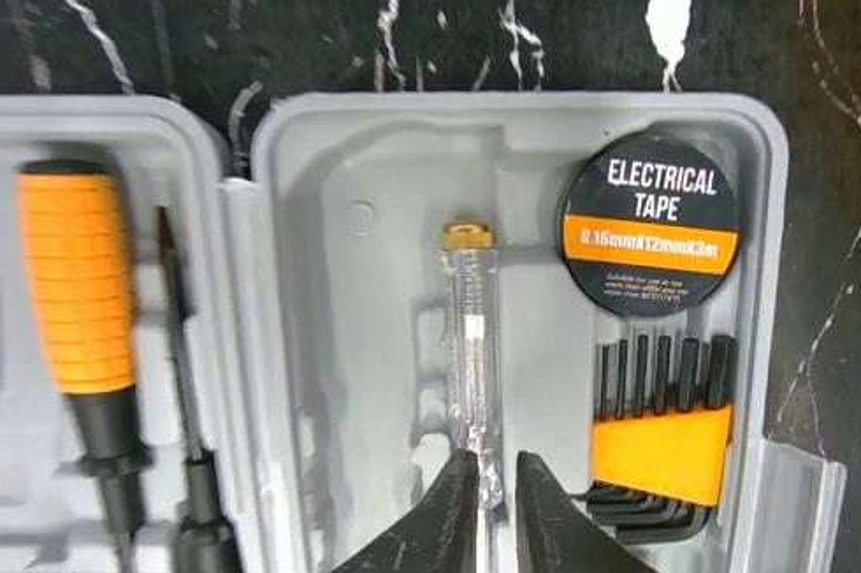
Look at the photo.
Q1. How far should you strafe to line up with the screwdriver located at column 72, row 224 in mm? Number only. Positive means right.
A1. -99

Q2. would 22 mm of forward travel leave the gripper short of the screwdriver located at column 72, row 224
A2. Yep

